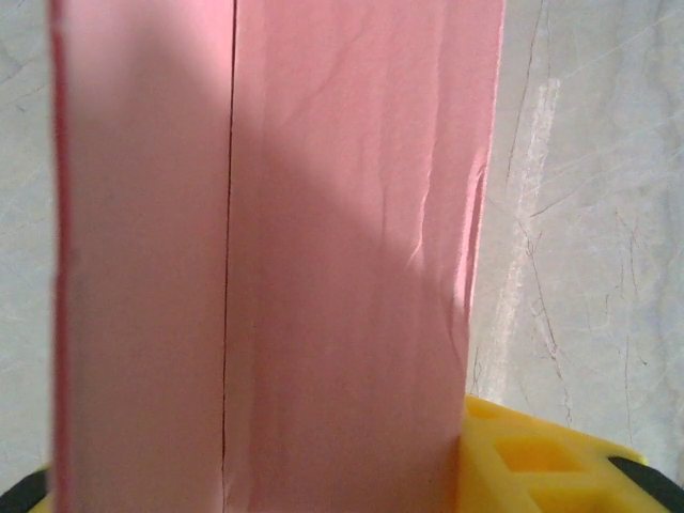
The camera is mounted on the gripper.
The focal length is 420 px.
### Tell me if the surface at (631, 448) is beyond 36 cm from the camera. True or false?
false

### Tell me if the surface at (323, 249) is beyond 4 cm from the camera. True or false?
true

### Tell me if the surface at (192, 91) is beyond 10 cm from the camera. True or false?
false

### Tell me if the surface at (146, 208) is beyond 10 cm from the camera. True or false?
false

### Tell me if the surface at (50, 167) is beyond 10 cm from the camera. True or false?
true

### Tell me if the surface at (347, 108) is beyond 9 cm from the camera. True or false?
false

